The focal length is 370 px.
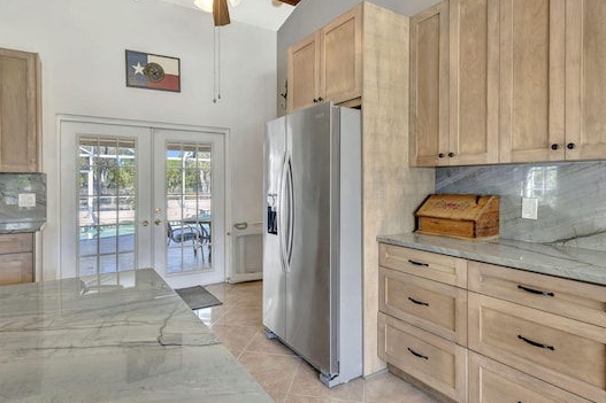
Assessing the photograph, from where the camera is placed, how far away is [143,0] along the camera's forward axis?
3.75 m

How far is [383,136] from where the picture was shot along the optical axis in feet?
7.75

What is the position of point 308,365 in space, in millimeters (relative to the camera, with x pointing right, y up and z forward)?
(40, -1125, 2565)

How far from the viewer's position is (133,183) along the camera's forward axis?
3.86 m

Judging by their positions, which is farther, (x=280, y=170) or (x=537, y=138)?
(x=280, y=170)

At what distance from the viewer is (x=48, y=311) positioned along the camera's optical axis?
1.08 meters

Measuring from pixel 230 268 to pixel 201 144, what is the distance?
152cm

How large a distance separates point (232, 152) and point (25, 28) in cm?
224

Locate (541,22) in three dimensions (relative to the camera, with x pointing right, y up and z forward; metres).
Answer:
(1.18, 0.89, 1.78)

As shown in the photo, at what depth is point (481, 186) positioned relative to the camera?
2.44 metres

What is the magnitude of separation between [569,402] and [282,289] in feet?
5.63

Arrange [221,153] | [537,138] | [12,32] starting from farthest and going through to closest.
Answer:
[221,153]
[12,32]
[537,138]

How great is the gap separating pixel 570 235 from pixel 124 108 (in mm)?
3902

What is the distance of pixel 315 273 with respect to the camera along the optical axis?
7.79ft

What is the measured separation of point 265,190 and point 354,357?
1.37 metres

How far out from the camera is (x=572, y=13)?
5.44ft

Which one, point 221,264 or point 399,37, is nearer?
point 399,37

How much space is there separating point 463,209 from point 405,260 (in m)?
0.50

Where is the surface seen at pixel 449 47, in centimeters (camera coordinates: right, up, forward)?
(89, 94, 220)

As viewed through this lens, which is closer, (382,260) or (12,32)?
(382,260)

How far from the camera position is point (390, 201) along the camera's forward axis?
2.43 meters

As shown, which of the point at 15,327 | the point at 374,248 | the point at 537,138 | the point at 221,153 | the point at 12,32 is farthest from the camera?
the point at 221,153

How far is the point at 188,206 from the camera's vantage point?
4196 mm
